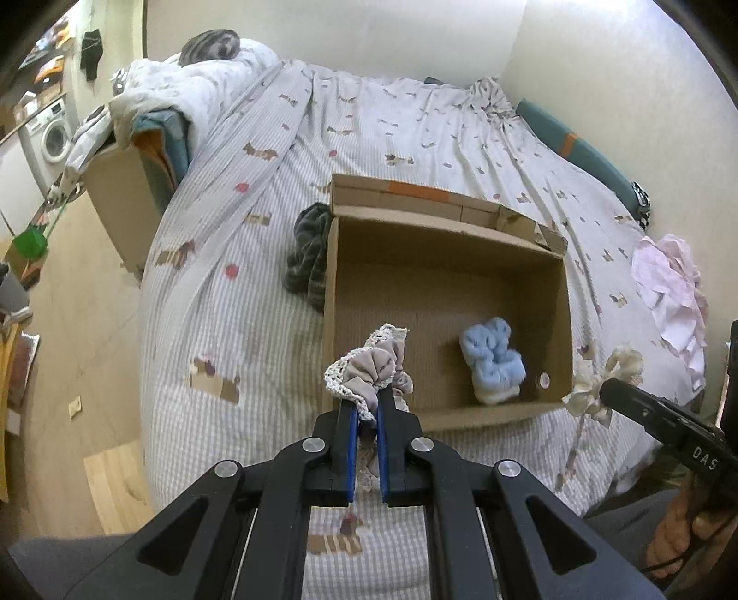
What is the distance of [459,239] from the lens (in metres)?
0.269

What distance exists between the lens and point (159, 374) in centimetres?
26.8

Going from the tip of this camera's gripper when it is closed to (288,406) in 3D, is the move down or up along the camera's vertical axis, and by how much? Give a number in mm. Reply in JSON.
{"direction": "down", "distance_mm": 61}

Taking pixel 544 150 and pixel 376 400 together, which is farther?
pixel 544 150

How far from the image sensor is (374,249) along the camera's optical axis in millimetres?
304

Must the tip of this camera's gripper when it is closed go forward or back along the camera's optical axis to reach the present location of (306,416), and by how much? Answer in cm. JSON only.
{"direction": "forward", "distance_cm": 14.5}

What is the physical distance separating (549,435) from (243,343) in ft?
1.335

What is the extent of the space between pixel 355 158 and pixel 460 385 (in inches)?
21.01

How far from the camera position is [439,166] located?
62.7cm

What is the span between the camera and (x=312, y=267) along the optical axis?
345 millimetres

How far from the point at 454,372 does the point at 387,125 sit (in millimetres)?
745

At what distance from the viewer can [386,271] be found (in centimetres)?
34.5

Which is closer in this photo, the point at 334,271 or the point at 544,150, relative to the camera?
the point at 334,271

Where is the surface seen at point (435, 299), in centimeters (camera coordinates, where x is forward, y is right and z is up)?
(35.1, 8.7, 1.9)

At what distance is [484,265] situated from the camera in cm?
33.2

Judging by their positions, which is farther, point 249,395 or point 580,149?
point 580,149

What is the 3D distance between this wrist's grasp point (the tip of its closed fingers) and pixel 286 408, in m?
0.176

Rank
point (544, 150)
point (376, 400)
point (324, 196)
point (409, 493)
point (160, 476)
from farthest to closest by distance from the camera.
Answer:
point (544, 150) → point (324, 196) → point (160, 476) → point (376, 400) → point (409, 493)

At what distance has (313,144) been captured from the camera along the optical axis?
0.609 metres

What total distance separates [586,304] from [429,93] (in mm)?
1223

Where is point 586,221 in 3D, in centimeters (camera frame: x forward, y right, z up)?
(68.5, 72.1, 30.3)

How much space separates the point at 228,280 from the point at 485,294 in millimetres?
352

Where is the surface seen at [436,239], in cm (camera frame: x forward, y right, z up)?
(27.2, 7.0, 7.4)

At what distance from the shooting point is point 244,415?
26.3 centimetres

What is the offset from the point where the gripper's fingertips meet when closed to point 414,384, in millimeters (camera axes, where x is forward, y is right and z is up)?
(190, 56, -47)

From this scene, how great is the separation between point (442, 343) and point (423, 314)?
0.043 meters

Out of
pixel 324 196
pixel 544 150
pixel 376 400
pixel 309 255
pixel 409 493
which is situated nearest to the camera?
pixel 409 493
